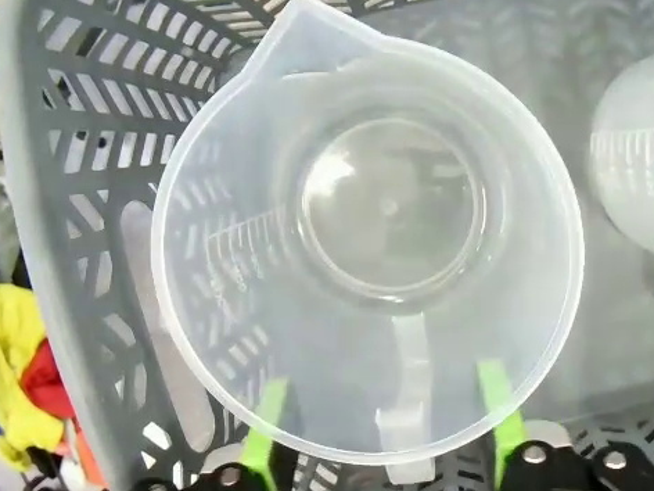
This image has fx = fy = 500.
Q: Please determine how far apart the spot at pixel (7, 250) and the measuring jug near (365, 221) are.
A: 126.2 cm
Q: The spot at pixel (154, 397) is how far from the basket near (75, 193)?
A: 6.3 cm
